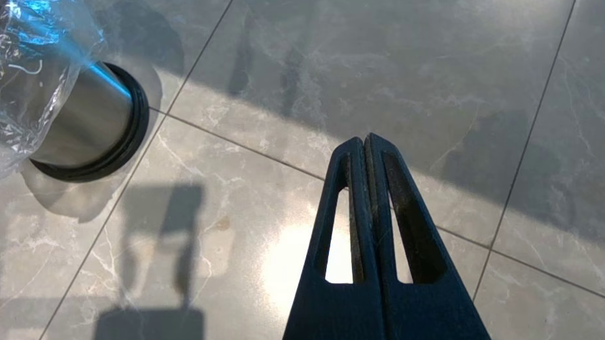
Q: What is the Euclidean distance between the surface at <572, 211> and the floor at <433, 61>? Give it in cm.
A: Straight line: 32.5 cm.
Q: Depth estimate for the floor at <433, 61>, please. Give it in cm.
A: Somewhere near 70.8 cm.
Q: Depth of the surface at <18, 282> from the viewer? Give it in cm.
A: Close to 70.0 cm.
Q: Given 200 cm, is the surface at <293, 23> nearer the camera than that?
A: yes
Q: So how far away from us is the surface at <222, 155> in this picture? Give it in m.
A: Maybe 0.714 m.
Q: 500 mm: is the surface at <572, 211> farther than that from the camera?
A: yes
